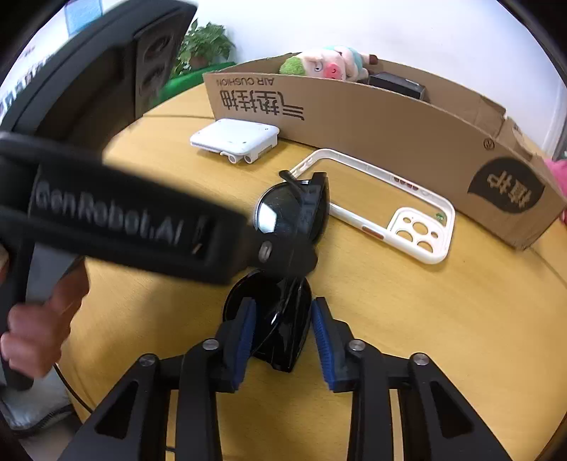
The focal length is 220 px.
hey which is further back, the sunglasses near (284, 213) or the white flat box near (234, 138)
white flat box
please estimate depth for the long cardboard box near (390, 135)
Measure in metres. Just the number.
0.150
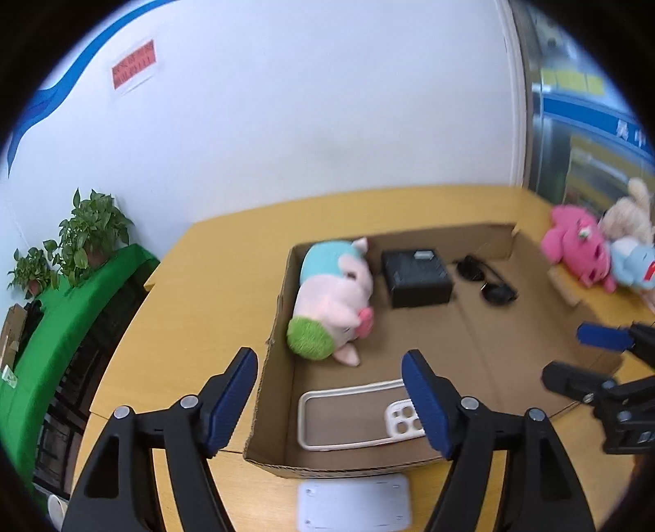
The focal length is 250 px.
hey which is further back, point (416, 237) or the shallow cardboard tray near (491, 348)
point (416, 237)
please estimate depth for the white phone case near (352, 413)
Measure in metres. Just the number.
0.260
